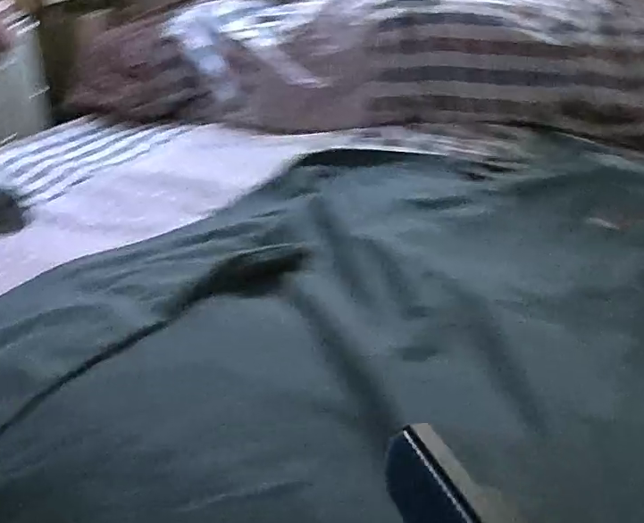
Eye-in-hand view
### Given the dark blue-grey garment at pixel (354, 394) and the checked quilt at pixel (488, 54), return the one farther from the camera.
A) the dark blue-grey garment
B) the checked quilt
B

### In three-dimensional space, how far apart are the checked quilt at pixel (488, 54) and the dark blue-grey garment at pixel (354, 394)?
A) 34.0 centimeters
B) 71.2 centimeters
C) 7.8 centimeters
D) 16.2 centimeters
B

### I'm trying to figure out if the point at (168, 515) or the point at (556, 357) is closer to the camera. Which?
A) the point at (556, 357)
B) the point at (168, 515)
B

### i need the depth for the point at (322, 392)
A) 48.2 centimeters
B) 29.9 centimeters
B

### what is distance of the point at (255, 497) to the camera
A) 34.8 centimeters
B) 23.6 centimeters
B

